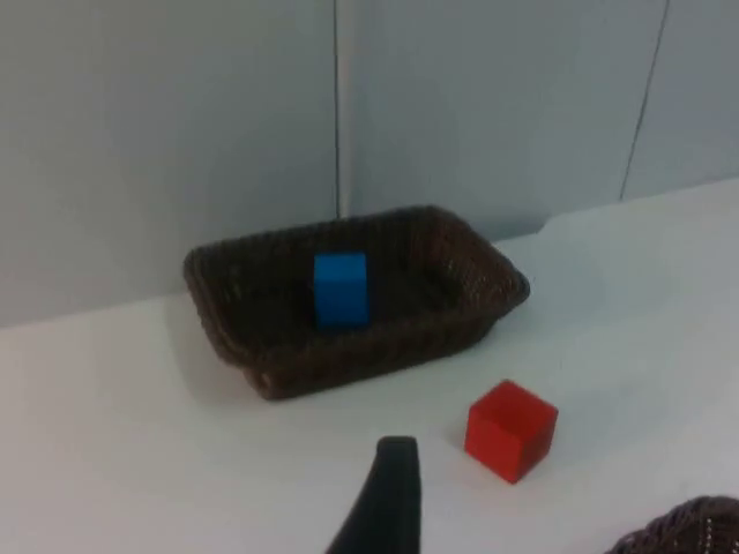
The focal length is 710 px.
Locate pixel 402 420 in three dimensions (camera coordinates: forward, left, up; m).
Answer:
(0.601, -0.024, -0.110)

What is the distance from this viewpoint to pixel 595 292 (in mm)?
767

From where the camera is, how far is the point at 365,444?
57.7cm

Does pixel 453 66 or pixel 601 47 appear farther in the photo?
pixel 601 47

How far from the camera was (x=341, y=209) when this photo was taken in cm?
76.9

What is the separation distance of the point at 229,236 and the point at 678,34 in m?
0.565

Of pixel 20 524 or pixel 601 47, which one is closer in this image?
pixel 20 524

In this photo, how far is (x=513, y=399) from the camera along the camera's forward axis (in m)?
0.554

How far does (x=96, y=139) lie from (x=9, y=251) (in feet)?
0.434

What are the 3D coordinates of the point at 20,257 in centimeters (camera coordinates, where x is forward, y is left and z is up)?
(65.5, 32.4, 3.0)

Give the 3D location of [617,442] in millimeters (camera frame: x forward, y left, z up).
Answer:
(587, -200, -125)

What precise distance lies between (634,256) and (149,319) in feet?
1.790

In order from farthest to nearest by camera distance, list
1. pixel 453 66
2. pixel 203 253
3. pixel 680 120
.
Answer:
pixel 680 120 → pixel 453 66 → pixel 203 253

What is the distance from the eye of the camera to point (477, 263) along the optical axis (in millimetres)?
705

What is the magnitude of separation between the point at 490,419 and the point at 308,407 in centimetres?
16.2

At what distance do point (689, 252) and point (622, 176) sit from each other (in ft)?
0.453

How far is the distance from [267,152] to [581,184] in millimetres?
418

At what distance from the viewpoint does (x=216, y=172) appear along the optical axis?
0.687 m

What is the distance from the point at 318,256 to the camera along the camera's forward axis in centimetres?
67.8

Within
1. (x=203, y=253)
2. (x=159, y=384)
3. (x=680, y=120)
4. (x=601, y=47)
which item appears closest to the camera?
(x=159, y=384)

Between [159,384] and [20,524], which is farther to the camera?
[159,384]

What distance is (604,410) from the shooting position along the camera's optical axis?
2.027ft

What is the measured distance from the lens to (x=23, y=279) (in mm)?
667
